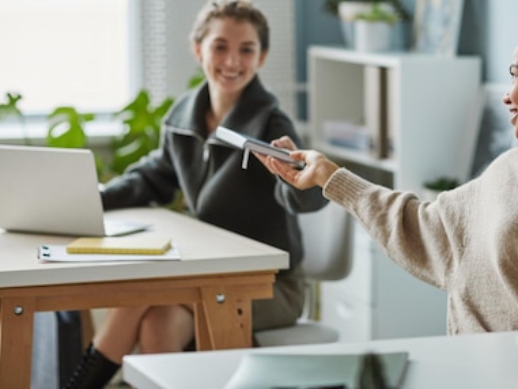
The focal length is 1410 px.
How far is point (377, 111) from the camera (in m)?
4.48
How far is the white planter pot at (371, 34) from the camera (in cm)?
460.2
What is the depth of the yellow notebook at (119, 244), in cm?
300.2
